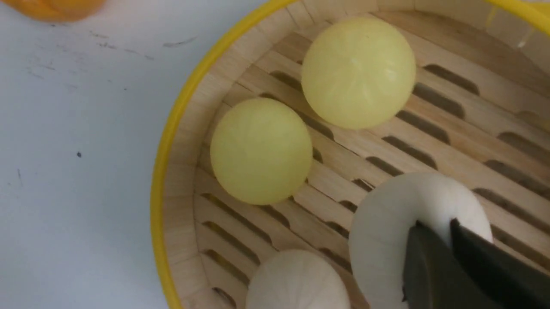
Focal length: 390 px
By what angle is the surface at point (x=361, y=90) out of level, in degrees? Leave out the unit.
21

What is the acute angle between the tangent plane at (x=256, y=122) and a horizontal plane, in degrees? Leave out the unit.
14

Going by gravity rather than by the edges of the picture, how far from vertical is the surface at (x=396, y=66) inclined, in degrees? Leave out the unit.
56

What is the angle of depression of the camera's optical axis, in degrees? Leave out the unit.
70

